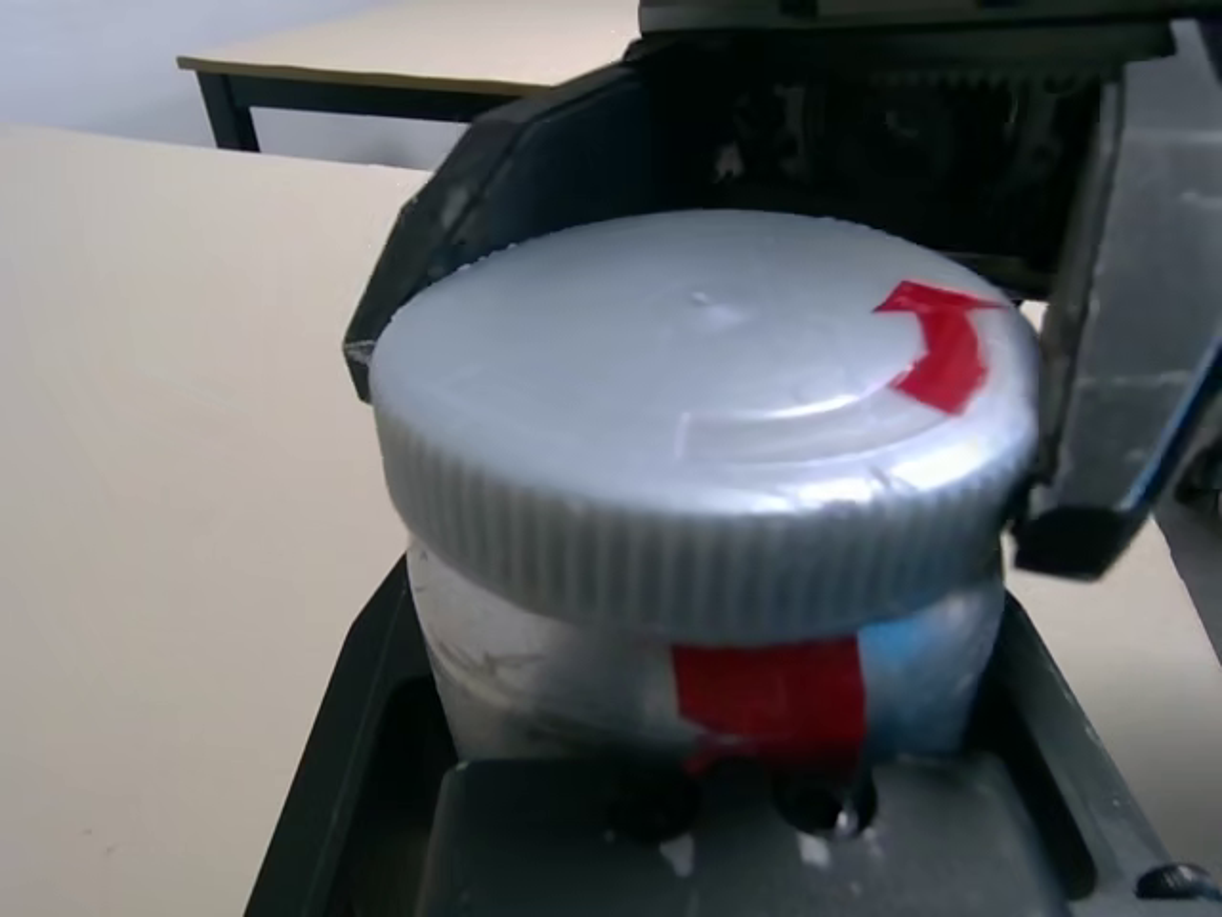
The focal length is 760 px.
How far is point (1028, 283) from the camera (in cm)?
11.7
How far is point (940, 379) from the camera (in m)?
0.064
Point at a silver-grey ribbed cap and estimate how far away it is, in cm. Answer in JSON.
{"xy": [739, 428], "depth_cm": 5.8}
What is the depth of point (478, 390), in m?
0.063
